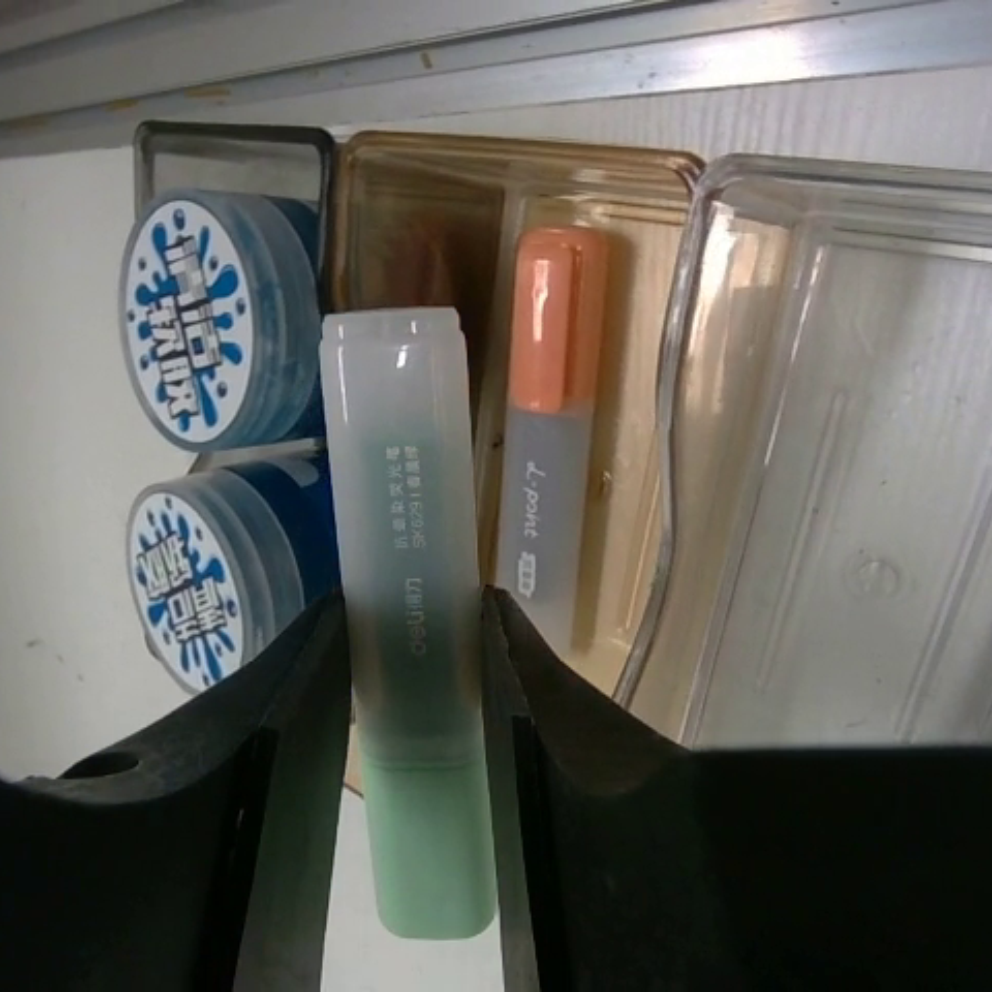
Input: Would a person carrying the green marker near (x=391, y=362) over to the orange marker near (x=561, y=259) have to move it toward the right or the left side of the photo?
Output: right
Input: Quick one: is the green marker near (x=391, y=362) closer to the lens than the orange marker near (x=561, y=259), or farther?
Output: closer
